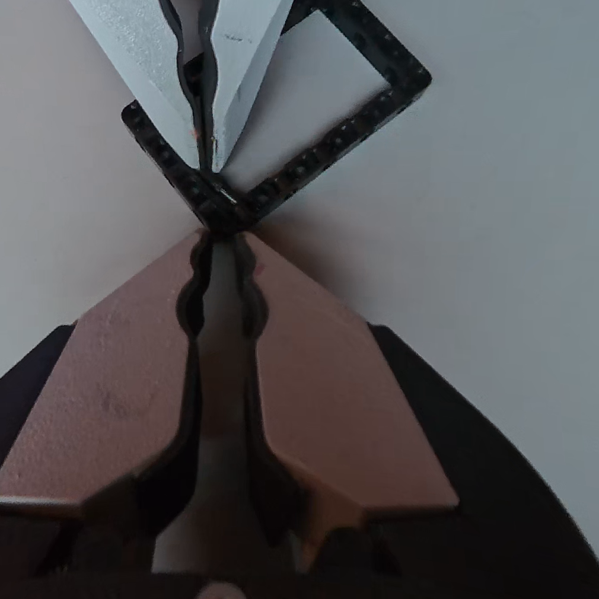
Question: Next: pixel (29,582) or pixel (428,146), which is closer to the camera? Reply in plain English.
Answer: Looks like pixel (29,582).

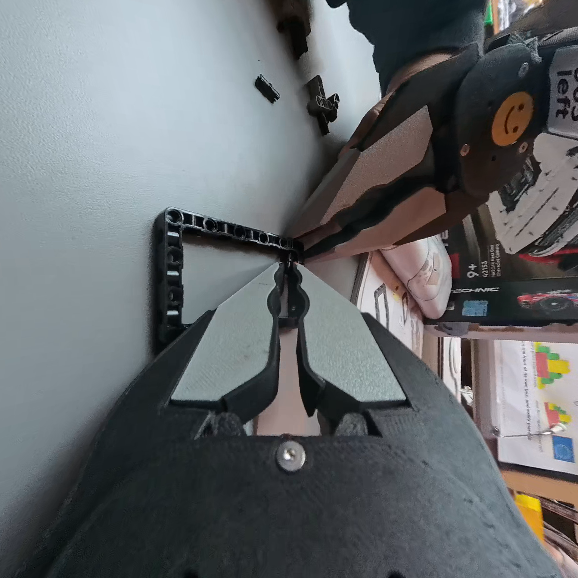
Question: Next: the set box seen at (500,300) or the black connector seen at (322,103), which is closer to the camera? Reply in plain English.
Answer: Looks like the black connector.

